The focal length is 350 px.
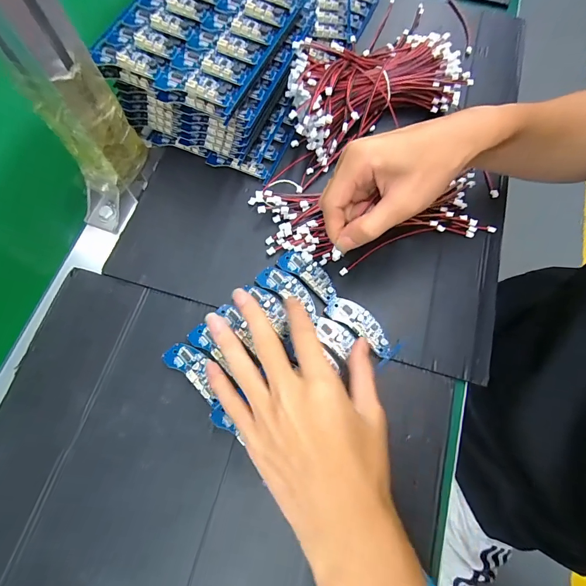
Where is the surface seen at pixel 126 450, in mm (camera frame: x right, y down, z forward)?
(-134, 127, 279)

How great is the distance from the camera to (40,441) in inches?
10.89

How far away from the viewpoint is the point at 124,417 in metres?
0.286

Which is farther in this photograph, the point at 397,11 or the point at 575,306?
the point at 397,11

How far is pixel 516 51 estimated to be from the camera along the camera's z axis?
0.495 meters

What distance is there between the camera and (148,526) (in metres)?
0.261

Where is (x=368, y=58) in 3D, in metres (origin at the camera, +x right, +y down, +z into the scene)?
(0.081, -0.251, 0.371)

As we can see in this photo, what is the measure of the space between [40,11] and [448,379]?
15.21 inches

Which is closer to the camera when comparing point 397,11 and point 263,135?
point 263,135

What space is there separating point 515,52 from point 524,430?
0.513 meters

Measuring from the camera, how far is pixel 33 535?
25.2cm

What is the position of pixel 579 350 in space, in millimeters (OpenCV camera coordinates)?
(274, 55, 331)

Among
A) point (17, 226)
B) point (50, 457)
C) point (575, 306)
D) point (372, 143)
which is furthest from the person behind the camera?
point (17, 226)

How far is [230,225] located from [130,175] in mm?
103

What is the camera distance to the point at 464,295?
34.2 cm

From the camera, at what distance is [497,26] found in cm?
47.4

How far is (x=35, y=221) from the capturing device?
31.28 inches

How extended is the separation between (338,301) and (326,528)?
177 millimetres

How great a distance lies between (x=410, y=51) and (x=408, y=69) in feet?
0.076

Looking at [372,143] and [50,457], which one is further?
[50,457]

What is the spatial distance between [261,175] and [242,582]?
1.151ft

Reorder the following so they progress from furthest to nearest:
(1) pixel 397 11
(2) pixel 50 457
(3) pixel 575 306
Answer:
(1) pixel 397 11 → (3) pixel 575 306 → (2) pixel 50 457

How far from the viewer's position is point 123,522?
0.260 m
